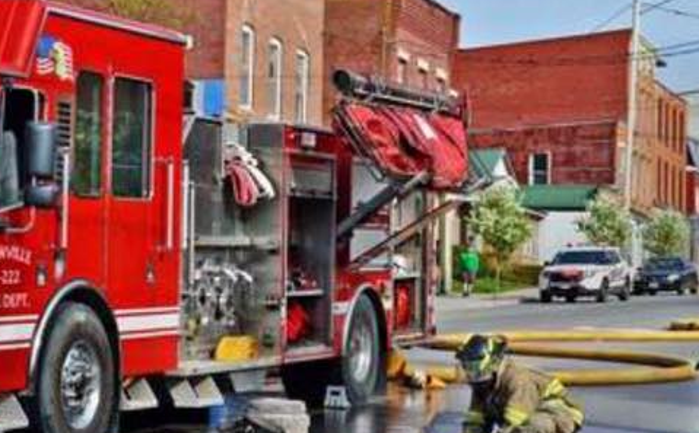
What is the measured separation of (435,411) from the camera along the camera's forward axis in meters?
14.7

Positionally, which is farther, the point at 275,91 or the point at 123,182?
the point at 275,91

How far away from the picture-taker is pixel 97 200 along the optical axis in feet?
34.8

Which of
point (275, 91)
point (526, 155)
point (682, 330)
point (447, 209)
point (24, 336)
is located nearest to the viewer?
point (24, 336)

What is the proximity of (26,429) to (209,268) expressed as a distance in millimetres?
3027

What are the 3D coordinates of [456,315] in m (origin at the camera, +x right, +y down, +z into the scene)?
(2.25, 2.10, 33.79)

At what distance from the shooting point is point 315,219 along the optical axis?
47.3 feet

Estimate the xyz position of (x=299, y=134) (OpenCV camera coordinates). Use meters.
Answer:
(-0.43, -0.71, 13.79)

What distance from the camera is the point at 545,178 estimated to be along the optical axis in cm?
7151

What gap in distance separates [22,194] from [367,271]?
598 cm

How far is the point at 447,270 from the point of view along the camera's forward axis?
4886cm

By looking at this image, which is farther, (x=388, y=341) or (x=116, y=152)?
(x=388, y=341)

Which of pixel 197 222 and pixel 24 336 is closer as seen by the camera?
pixel 24 336

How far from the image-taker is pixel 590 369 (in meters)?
19.7

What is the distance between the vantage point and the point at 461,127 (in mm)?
16178

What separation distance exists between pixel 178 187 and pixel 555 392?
3499 millimetres

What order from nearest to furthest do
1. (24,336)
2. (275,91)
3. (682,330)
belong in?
(24,336), (682,330), (275,91)

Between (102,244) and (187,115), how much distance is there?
6.35ft

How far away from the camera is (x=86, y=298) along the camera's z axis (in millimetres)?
10414

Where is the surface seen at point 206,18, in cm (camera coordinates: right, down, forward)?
(-328, -455, 3641)

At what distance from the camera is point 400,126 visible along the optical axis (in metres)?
14.9

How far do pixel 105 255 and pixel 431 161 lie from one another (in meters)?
5.00

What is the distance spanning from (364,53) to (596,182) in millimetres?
24606
